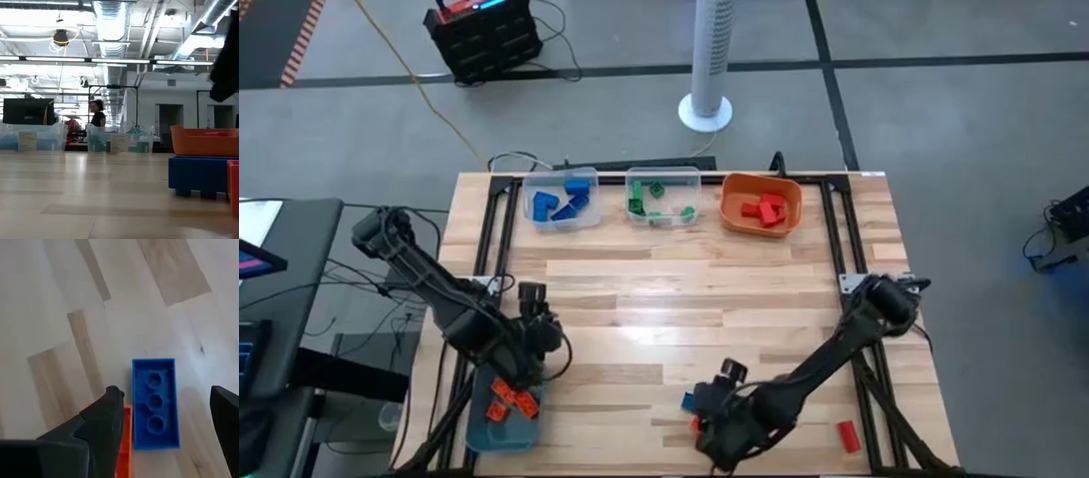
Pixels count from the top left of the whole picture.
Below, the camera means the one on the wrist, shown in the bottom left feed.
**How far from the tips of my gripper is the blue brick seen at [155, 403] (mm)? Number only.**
52

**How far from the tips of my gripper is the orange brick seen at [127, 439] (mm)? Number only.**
63

